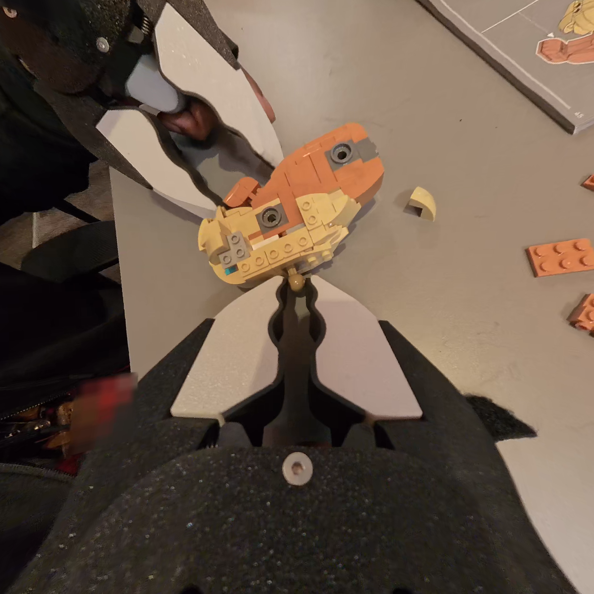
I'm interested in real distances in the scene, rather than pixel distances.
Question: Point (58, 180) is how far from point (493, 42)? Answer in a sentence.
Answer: The distance is about 0.379 m.

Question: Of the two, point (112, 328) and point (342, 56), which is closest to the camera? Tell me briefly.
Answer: point (342, 56)

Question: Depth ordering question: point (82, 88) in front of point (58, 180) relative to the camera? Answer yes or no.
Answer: Yes

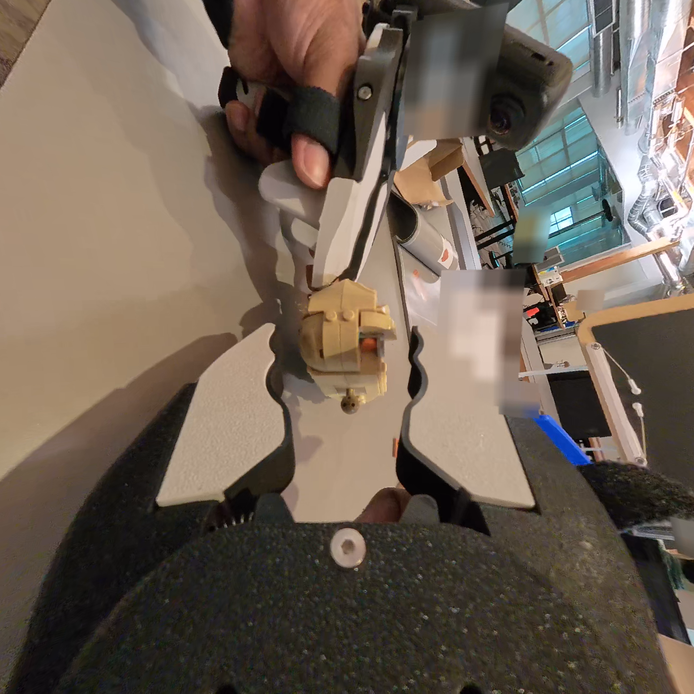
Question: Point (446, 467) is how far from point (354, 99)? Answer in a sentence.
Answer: The distance is about 0.170 m.

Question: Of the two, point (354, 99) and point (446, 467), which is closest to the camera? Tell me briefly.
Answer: point (446, 467)

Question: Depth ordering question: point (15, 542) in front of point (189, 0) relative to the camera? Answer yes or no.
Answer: Yes

